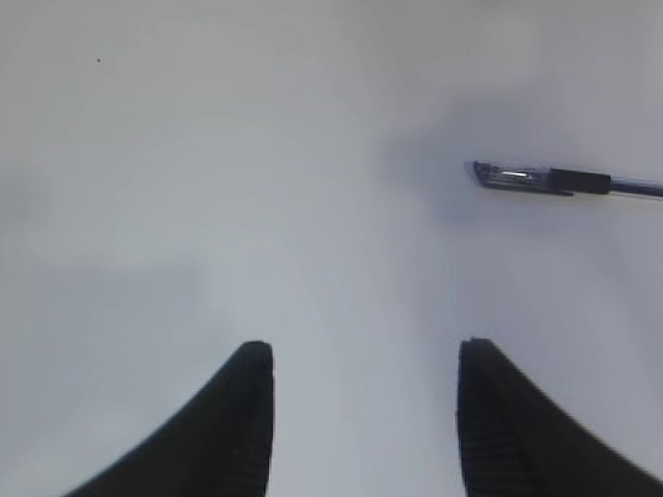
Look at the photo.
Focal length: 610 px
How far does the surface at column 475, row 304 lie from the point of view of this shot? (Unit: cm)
30.6 cm

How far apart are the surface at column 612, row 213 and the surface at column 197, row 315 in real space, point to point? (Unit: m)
0.217 m

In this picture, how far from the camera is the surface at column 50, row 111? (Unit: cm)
34.1 cm

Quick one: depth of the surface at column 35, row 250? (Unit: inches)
12.9 in

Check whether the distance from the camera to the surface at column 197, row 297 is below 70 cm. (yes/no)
yes

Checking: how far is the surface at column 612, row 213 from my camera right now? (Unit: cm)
30.7 cm

